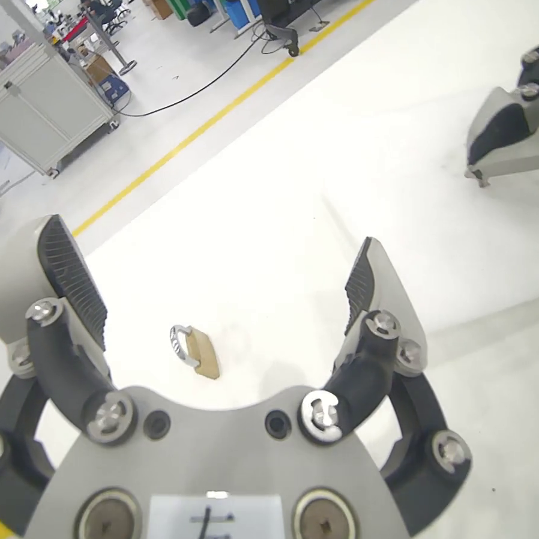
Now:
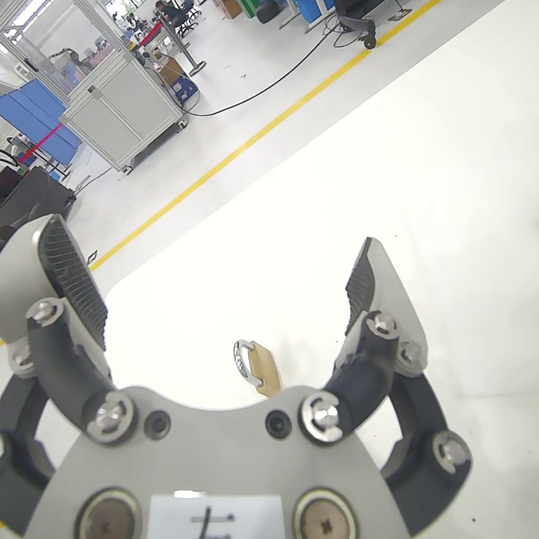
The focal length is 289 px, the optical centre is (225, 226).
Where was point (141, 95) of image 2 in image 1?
[67, 93]
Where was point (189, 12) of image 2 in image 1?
[118, 10]
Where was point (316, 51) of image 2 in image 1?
[245, 56]
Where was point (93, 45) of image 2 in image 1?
[10, 38]
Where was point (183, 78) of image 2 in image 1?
[112, 77]
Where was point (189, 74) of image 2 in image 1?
[119, 73]
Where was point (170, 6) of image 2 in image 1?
[97, 2]
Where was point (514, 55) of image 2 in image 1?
[407, 60]
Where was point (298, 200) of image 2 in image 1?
[228, 192]
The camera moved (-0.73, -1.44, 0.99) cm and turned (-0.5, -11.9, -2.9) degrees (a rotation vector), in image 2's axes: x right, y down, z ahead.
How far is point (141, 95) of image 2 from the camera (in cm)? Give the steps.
In image 1: (67, 93)
Lens distortion: small
Corrected for the turn = (67, 93) rotated by (0.5, 11.9, 2.9) degrees = (144, 95)
Disparity in x = 144 - 141 = 3 px, too small to triangulate
Depth by eye ≈ 287.2 cm
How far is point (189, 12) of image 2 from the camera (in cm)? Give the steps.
In image 1: (118, 10)
Lens distortion: too large to triangulate
Depth by eye ≈ 729.1 cm
